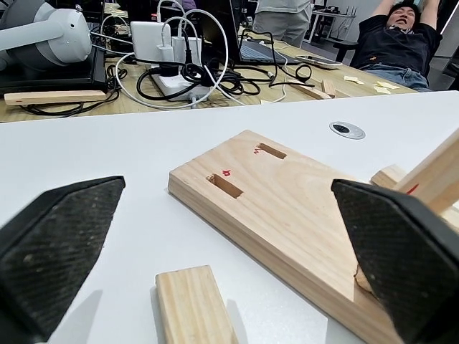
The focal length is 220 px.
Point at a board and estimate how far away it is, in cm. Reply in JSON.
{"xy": [193, 311], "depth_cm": 12.7}
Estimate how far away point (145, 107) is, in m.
0.390
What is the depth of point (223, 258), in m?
0.174
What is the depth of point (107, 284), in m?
0.154
